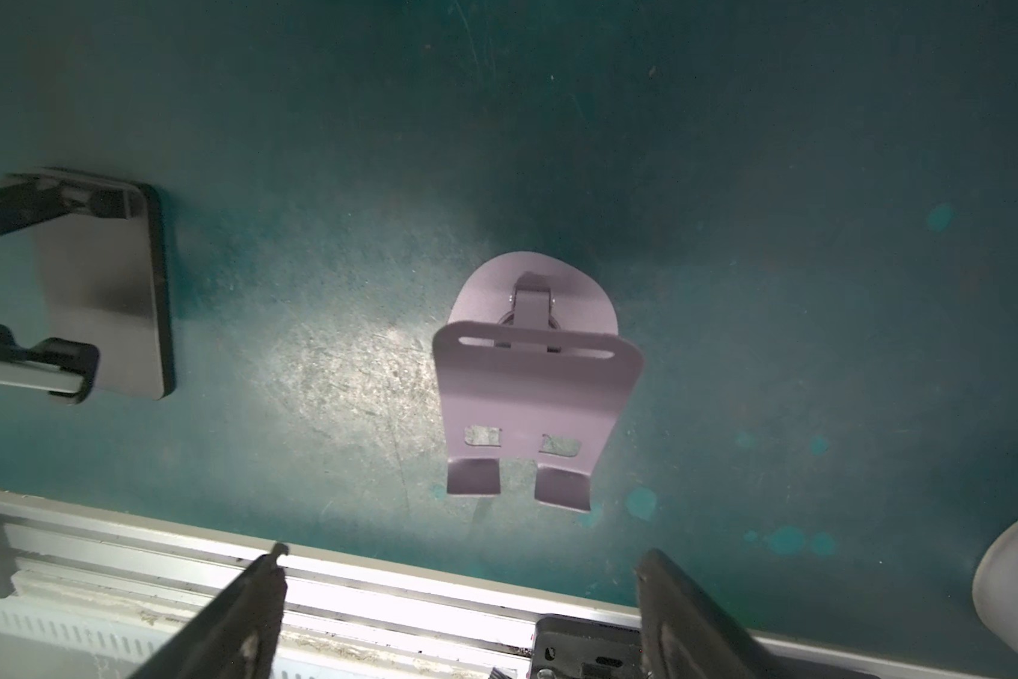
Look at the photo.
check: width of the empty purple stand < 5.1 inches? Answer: Yes.
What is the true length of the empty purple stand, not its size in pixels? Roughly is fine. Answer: 4 inches.
